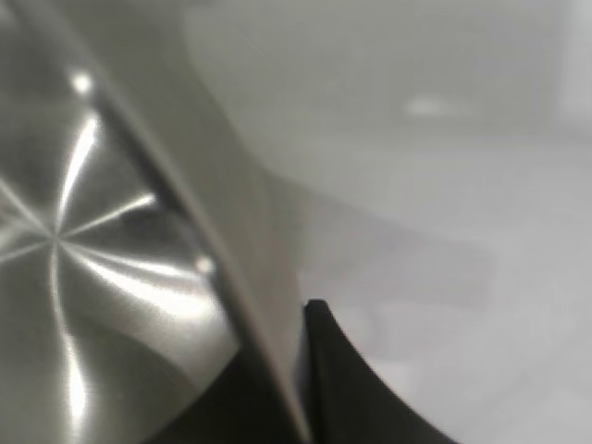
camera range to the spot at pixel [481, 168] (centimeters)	17
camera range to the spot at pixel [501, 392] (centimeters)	19
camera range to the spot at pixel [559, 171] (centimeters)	16
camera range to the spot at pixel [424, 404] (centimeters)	21
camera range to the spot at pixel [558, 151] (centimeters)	16
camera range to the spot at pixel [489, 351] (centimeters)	19
